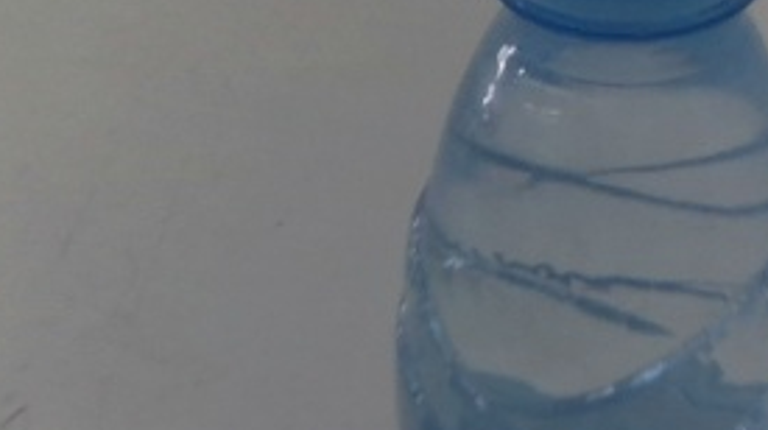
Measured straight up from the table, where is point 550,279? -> 11.2cm
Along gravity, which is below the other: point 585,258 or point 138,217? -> point 138,217
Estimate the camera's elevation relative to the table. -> 22.3cm
